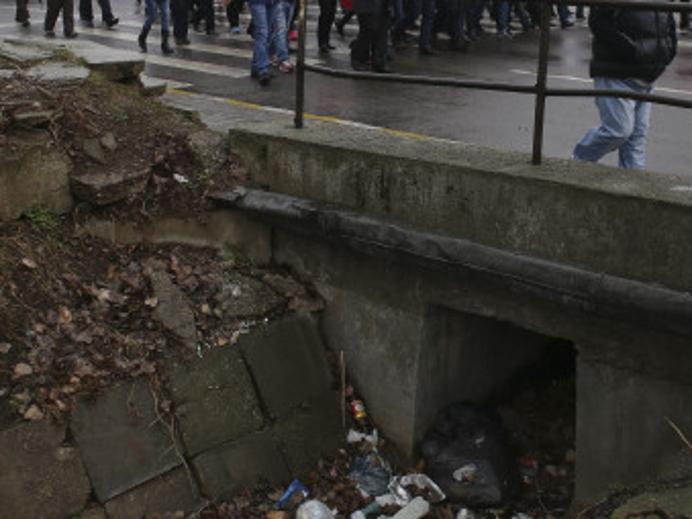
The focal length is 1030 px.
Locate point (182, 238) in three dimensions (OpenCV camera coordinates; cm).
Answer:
(-104, -14, 657)

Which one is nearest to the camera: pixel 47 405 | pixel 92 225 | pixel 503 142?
pixel 47 405

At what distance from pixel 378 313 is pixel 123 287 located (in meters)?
1.57

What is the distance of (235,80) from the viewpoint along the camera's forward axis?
38.8ft

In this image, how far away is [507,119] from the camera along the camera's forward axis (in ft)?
32.0

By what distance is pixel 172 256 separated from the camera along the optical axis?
644 centimetres

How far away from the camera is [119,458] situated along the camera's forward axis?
5431 mm

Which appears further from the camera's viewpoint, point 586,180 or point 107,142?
point 107,142

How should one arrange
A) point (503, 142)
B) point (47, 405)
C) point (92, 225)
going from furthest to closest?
1. point (503, 142)
2. point (92, 225)
3. point (47, 405)

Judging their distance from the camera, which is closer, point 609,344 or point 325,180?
point 609,344

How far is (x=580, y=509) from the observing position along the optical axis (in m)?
5.60

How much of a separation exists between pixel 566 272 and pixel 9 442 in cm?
293

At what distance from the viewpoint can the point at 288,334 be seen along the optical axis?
21.1 feet

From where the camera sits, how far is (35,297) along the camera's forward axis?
5.71 metres

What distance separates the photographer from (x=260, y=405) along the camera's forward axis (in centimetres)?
610

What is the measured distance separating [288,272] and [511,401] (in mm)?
1742

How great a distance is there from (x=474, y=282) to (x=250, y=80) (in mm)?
6500

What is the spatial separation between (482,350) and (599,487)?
1305 millimetres

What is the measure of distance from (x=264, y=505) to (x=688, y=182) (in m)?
2.93

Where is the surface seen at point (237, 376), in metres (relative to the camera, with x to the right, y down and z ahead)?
(-0.63, 0.69, 6.04)

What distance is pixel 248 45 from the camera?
15.0 metres

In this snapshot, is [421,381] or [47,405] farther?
[421,381]

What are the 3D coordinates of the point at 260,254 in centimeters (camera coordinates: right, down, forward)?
(-57, -3, 682)
